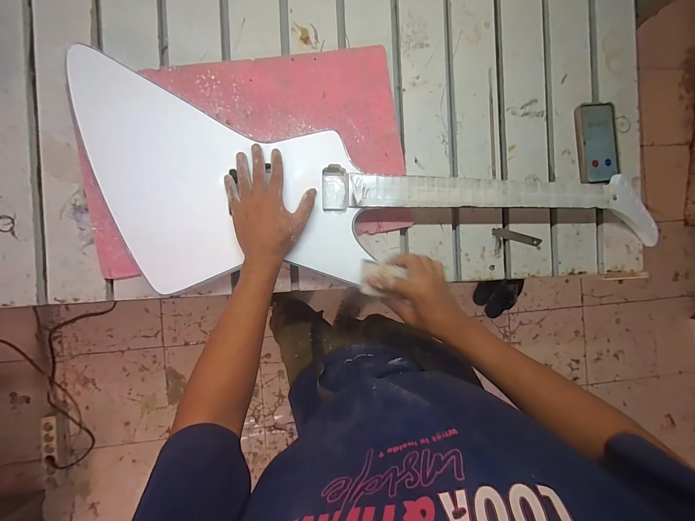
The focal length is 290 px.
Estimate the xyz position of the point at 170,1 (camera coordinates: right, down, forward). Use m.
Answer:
(-0.308, -0.450, 0.506)

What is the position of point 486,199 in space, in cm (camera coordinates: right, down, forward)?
(23.9, -10.6, 50.5)

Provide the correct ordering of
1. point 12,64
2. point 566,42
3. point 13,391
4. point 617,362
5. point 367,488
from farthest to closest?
point 617,362
point 13,391
point 566,42
point 12,64
point 367,488

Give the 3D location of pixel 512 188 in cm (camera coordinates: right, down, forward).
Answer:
(28.8, -12.6, 51.0)

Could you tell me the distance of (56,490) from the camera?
1.154 metres

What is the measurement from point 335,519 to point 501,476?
13.4cm

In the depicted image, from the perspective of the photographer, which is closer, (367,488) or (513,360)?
(367,488)

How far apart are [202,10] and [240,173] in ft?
1.048

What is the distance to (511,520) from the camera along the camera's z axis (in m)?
0.201

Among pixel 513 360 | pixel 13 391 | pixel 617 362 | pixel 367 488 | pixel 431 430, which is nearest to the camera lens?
pixel 367 488

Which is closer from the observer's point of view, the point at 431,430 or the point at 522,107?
the point at 431,430

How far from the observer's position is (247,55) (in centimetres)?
51.9

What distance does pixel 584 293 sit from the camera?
1.431 metres

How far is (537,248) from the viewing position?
0.581 metres

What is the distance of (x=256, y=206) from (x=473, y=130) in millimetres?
438

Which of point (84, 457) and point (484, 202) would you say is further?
point (84, 457)

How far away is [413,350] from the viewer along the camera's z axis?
49.1 centimetres

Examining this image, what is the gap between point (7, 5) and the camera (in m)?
0.465

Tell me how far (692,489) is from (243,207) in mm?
548

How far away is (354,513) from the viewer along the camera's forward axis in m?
0.226

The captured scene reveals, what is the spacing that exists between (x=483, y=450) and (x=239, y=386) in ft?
0.870

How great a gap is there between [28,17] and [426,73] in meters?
0.674

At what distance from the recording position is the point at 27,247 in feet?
1.568
